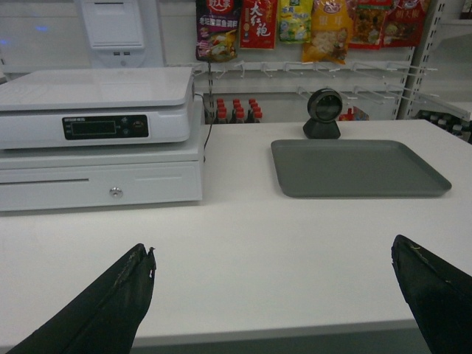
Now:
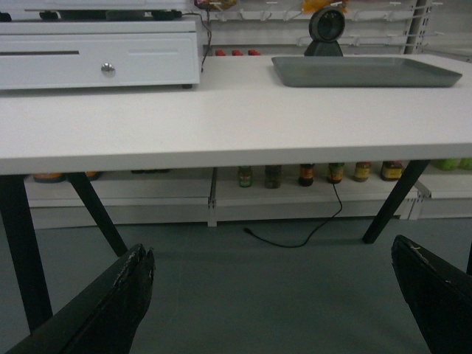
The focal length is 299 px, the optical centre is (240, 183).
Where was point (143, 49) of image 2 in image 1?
[149, 175]
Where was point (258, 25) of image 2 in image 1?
[258, 74]
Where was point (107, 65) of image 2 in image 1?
[115, 189]
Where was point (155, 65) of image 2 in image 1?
[160, 187]
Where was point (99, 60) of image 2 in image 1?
[107, 185]
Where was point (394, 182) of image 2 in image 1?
hidden
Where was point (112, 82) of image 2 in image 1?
[119, 201]
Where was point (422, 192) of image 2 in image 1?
hidden
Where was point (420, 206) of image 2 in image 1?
hidden
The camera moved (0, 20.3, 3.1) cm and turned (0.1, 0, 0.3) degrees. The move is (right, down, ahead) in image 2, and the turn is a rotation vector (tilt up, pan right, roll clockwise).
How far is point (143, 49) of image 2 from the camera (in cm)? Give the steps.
Same point in image 1: (149, 175)
Lens distortion: small
With the camera's turn undone = (149, 175) rotated by (-0.1, 0, -0.3) degrees = (149, 176)
Parallax in y = 176 − 49 = 127 px
Pixels from centre = 176 − 183 = -7 px
Depth = (focal length × move down − pixels from centre × move ahead) / parallax = (299 × 20.3 − (-7) × 3.1) / 127 = (6069.7 − (-21.7)) / 127 = 6091.4 / 127 = 48.0 cm
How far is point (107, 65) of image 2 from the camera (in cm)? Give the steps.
Same point in image 1: (115, 189)
Lens distortion: small
With the camera's turn undone = (115, 189) rotated by (-0.1, 0, -0.3) degrees = (115, 190)
Parallax in y = 190 − 65 = 125 px
Pixels from centre = 190 − 183 = 7 px
Depth = (focal length × move down − pixels from centre × move ahead) / parallax = (299 × 20.3 − 7 × 3.1) / 125 = (6069.7 − 21.7) / 125 = 6048 / 125 = 48.4 cm
